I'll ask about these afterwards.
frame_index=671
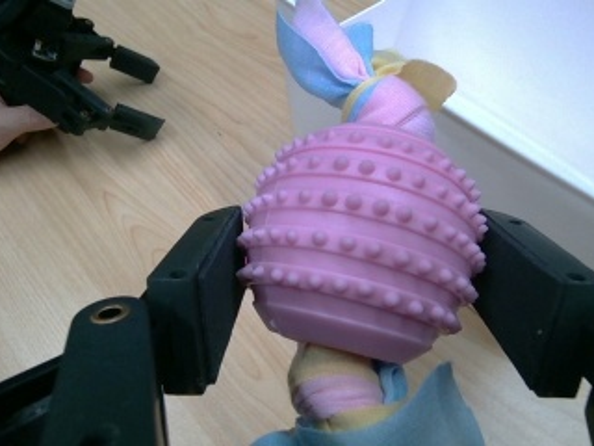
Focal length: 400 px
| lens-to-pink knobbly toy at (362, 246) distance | 7 centimeters |
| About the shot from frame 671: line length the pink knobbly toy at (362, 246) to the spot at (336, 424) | 3 centimeters |
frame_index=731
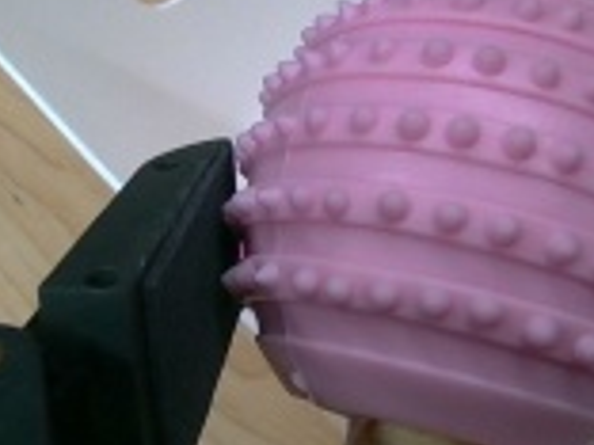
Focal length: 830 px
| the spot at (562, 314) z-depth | 7 centimeters |
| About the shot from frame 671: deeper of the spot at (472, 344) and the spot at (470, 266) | the spot at (472, 344) |
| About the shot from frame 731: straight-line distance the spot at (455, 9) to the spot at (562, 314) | 3 centimeters |
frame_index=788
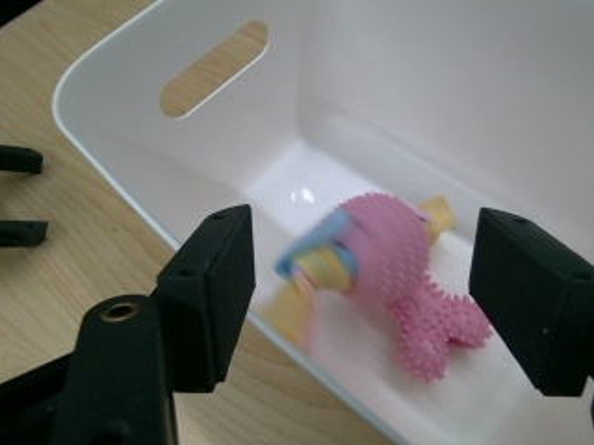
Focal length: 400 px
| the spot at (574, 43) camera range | 17 centimeters |
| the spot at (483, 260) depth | 9 centimeters |
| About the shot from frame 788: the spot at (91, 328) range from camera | 7 centimeters |
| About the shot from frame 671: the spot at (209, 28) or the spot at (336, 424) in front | the spot at (336, 424) |
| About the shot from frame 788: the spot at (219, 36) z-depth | 23 centimeters |
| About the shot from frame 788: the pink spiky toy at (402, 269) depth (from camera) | 22 centimeters |
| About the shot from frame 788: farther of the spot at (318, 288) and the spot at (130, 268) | the spot at (130, 268) |
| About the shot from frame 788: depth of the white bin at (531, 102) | 20 centimeters |
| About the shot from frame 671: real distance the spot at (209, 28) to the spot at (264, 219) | 44 centimeters |
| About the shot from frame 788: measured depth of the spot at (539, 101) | 20 centimeters |
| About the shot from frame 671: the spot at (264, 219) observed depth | 9 centimeters |
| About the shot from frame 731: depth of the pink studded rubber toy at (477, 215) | 7 centimeters |
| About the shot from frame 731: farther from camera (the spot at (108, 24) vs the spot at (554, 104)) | the spot at (108, 24) |
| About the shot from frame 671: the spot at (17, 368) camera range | 27 centimeters |
